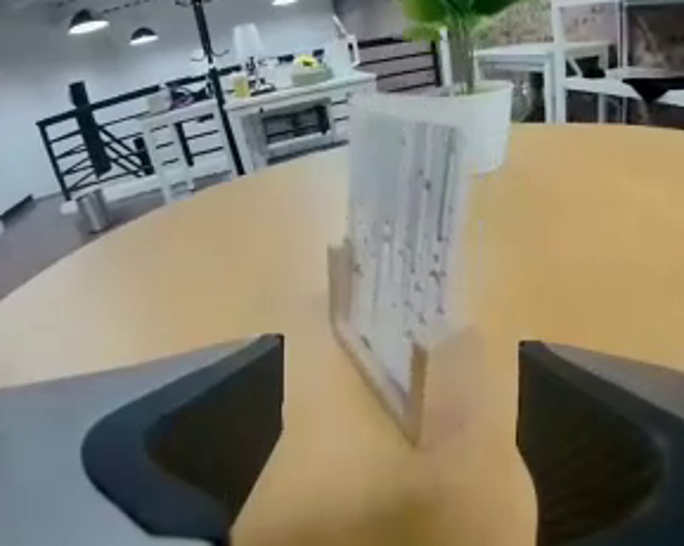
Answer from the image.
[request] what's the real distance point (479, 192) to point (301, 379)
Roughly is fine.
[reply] About 0.26 m.
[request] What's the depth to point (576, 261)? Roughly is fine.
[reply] About 0.23 m.
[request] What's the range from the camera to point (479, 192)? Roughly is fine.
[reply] About 0.35 m.
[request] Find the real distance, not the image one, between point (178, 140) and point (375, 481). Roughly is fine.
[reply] About 3.50 m.
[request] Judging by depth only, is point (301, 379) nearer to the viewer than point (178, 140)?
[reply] Yes.
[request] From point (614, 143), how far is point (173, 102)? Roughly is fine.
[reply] About 2.83 m.
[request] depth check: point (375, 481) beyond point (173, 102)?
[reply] No.
